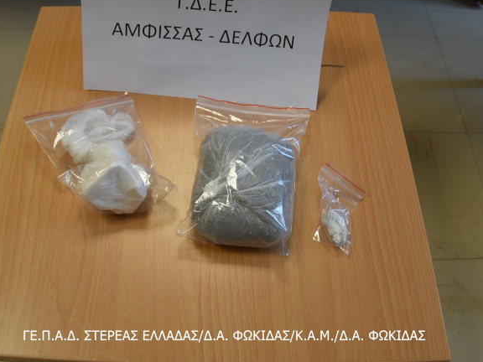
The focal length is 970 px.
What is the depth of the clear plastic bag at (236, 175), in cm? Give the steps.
Endpoints: (254, 104), (232, 246)
True span ≈ 16.0 cm
Span in pixels = √((254 - 232)² + (246 - 104)²) = 144 px
Depth = focal length × true span / span in pixels = 970 × 16.0 / 144 = 107.8 cm
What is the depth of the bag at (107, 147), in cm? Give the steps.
Endpoints: (77, 106), (128, 213)
True span ≈ 13.5 cm
Span in pixels = √((128 - 77)² + (213 - 106)²) = 119 px
Depth = focal length × true span / span in pixels = 970 × 13.5 / 119 = 110.0 cm
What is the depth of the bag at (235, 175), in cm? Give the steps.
Endpoints: (253, 104), (232, 245)
True span ≈ 16.0 cm
Span in pixels = √((253 - 232)² + (245 - 104)²) = 143 px
Depth = focal length × true span / span in pixels = 970 × 16.0 / 143 = 108.5 cm
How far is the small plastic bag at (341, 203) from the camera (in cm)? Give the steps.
Endpoints: (336, 169), (317, 242)
True span ≈ 8.1 cm
Span in pixels = √((336 - 317)² + (242 - 169)²) = 75 px
Depth = focal length × true span / span in pixels = 970 × 8.1 / 75 = 104.8 cm
